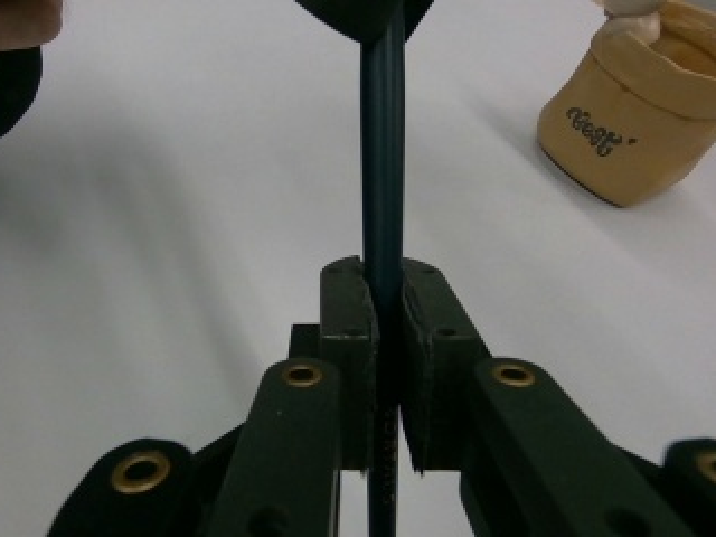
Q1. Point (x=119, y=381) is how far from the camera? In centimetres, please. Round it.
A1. ~18 centimetres.

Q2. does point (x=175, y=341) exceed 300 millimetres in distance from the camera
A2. No.

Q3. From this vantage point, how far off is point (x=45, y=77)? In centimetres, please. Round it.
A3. ~28 centimetres.

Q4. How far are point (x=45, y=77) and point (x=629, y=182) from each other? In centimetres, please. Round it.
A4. ~34 centimetres.

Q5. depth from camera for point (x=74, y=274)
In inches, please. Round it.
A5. ~8 inches.

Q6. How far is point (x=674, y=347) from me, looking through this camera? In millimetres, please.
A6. ~218 millimetres.

